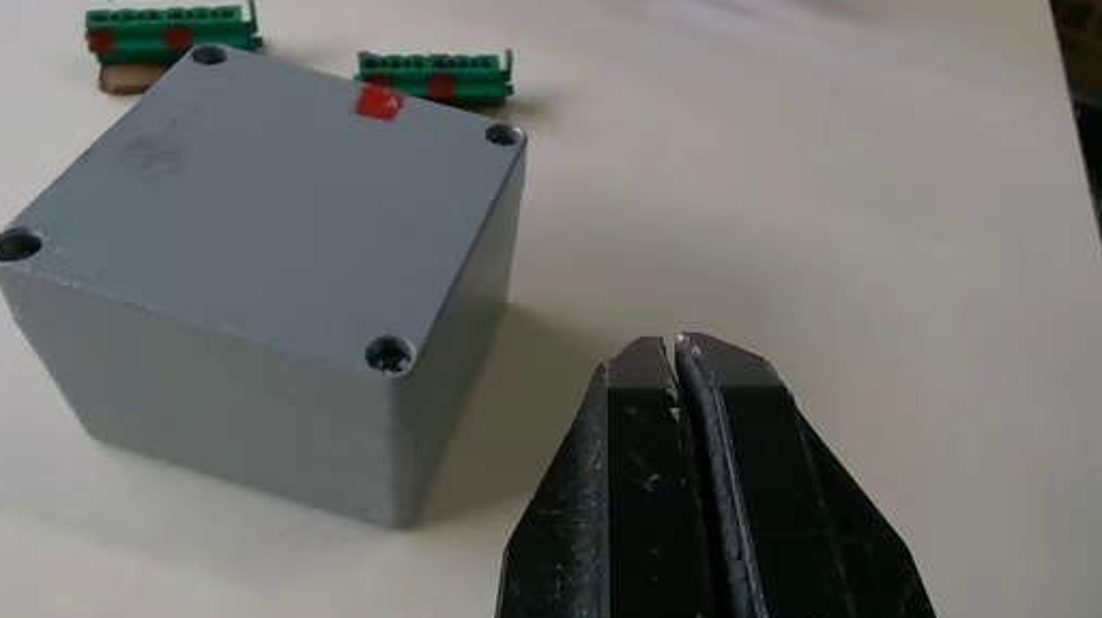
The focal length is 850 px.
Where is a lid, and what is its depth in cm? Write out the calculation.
Pixel: (256, 207)
Edge pixels: (93, 146), (467, 259)
Size in the image = √((467 - 93)² + (259 - 146)²) = 391 px
True size ≈ 7.6 cm
Distance = focal length · true size / size in the image = 850 · 7.6 / 391 = 16.5 cm
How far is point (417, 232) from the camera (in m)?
0.158
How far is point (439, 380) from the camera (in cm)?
16.0
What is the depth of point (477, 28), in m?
0.303
